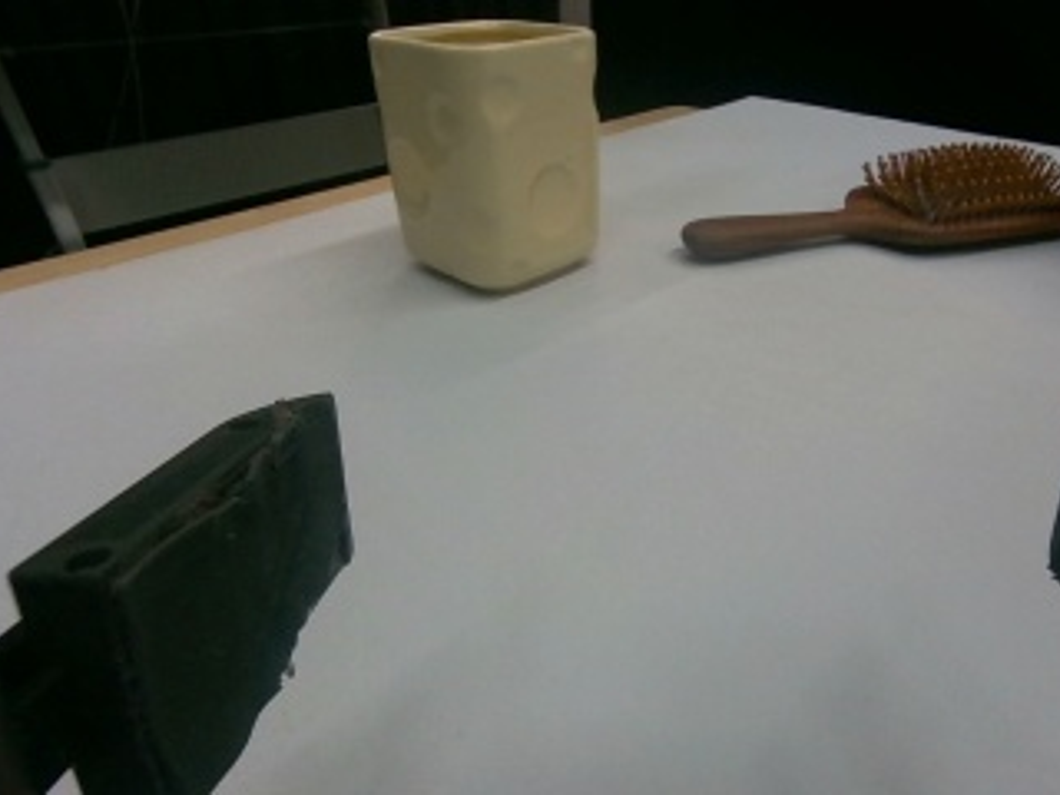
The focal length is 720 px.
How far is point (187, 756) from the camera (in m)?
0.06
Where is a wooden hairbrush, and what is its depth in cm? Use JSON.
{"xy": [952, 193], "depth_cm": 39.7}
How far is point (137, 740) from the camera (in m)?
0.06
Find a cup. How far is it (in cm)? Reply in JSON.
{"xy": [485, 81], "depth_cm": 29.1}
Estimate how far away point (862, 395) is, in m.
0.28
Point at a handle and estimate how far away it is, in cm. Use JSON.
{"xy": [733, 236], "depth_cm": 37.8}
